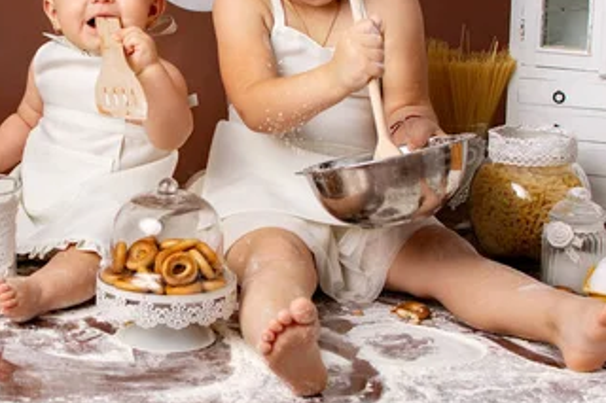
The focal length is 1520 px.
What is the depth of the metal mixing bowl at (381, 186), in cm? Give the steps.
Endpoints: (312, 191), (483, 154)
True size ≈ 20.6 cm
Apparent size = √((483 − 312)² + (191 − 154)²) = 175 px
Distance from the camera = focal length × true size / apparent size = 1520 × 20.6 / 175 = 178.9 cm
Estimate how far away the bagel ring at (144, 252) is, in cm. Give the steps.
Endpoints: (128, 251), (158, 251)
True size ≈ 3.6 cm
Apparent size = 158 − 128 = 30 px
Distance from the camera = focal length × true size / apparent size = 1520 × 3.6 / 30 = 182.4 cm
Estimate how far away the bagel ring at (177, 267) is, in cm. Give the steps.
Endpoints: (161, 269), (199, 269)
True size ≈ 4.3 cm
Apparent size = 199 − 161 = 38 px
Distance from the camera = focal length × true size / apparent size = 1520 × 4.3 / 38 = 172.0 cm
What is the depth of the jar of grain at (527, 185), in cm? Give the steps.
Endpoints: (526, 127), (526, 260)
True size ≈ 18.8 cm
Apparent size = 260 − 127 = 133 px
Distance from the camera = focal length × true size / apparent size = 1520 × 18.8 / 133 = 214.9 cm
